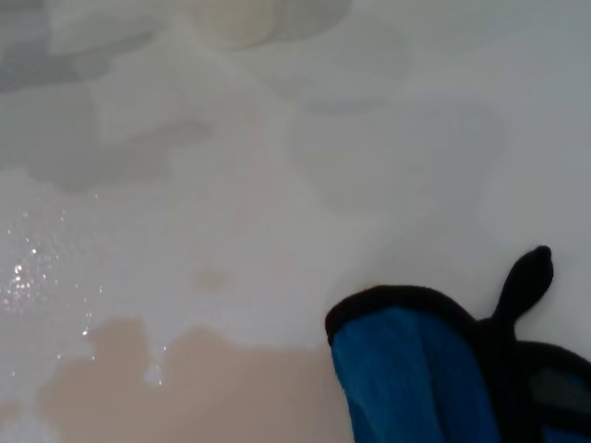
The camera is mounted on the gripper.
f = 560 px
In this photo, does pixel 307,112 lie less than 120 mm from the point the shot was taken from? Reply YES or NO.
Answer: NO
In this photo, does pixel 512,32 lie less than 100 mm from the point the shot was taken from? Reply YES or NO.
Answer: NO
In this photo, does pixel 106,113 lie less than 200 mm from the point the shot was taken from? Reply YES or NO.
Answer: NO
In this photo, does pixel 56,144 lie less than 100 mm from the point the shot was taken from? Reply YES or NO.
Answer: NO
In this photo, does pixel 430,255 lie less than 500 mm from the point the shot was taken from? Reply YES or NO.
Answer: YES
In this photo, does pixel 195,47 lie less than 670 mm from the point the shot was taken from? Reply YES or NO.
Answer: YES
